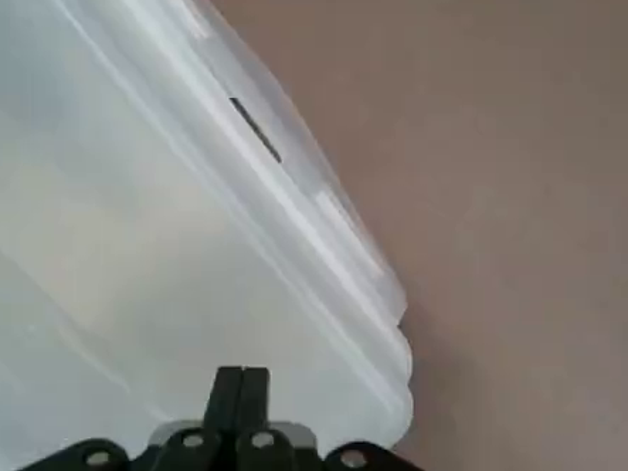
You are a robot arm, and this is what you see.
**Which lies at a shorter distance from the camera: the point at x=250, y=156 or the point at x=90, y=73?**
point at x=250, y=156

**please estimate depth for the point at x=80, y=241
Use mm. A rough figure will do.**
268

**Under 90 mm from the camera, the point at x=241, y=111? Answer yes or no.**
No.

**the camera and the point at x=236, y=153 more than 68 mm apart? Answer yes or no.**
Yes.

